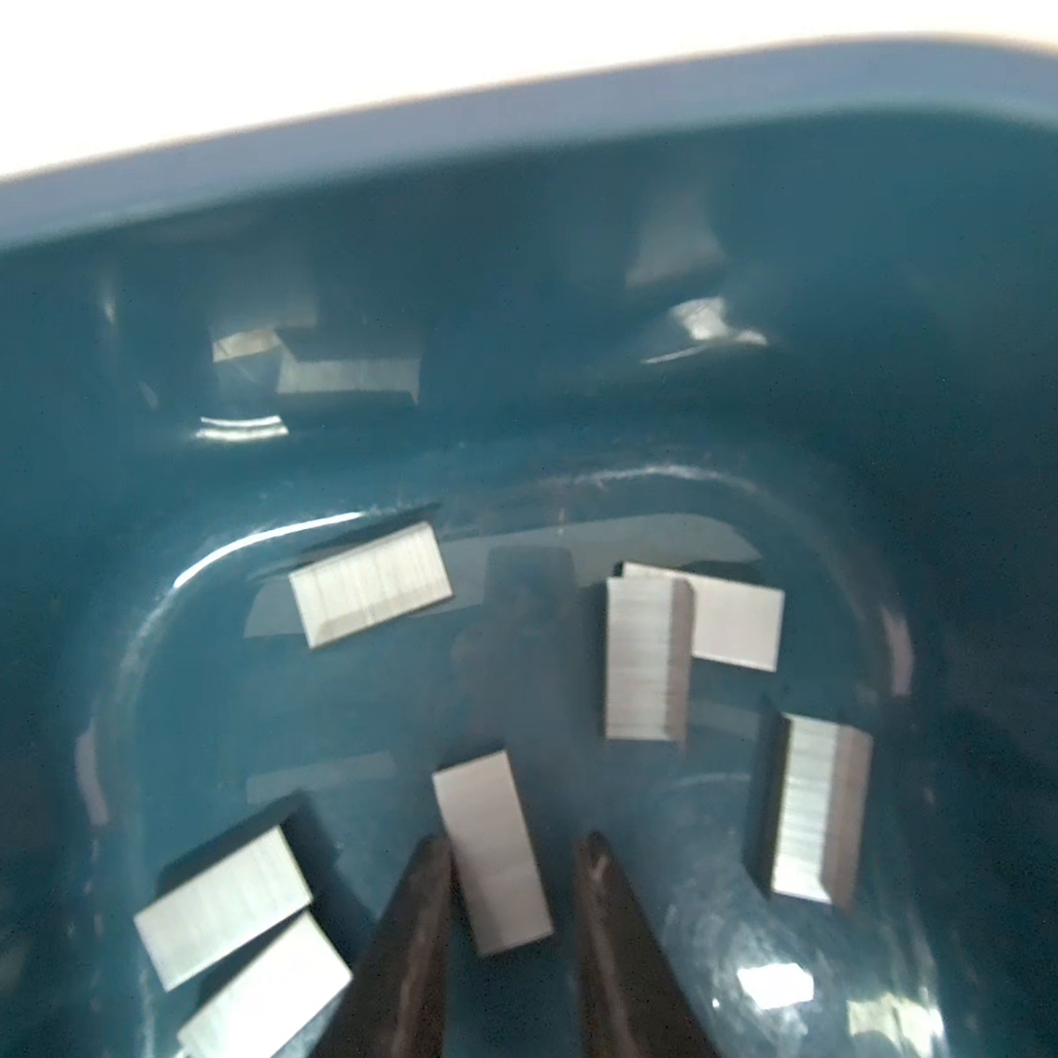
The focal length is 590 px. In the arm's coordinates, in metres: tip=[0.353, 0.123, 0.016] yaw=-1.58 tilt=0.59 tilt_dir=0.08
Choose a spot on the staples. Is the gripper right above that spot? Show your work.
Staples: pixel (372, 596)
Going straight down, the gripper lands at: (501, 865)
Error right in the image ~ -0.021 m
Error up in the image ~ 0.040 m
Image right, in the arm's axes = (cos(yaw), sin(yaw)) = (cos(-1.58), sin(-1.58)) = (-0.009, -1.000)
Image up, in the arm's axes = (-sin(yaw), cos(yaw)) = (1.000, -0.009)
Move = error right * image right + error up * image up = -0.021 * (-0.009, -1.000) + 0.040 * (1.000, -0.009) = (0.040, 0.021) m
Goal = tip + move = (0.353, 0.123) + (0.040, 0.021) = (0.393, 0.144) m
Length of the move = sqrt(0.040**2 + 0.021**2) = 0.045 m
Lined up (within 0.02 m)? 0.045 >= 0.02, so no
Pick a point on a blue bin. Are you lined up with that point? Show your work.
Blue bin: pixel (491, 129)
Going straight down, the gripper lands at: (501, 865)
Error right in the image ~ 0.003 m
Error up in the image ~ 0.071 m
Image right, in the arm's axes = (cos(yaw), sin(yaw)) = (cos(-1.58), sin(-1.58)) = (-0.009, -1.000)
Image up, in the arm's axes = (-sin(yaw), cos(yaw)) = (1.000, -0.009)
Move = error right * image right + error up * image up = 0.003 * (-0.009, -1.000) + 0.071 * (1.000, -0.009) = (0.071, -0.004) m
Goal = tip + move = (0.353, 0.123) + (0.071, -0.004) = (0.424, 0.119) m
Length of the move = sqrt(0.071**2 + (-0.004)**2) = 0.071 m
Lined up (within 0.02 m)? 0.071 >= 0.02, so no
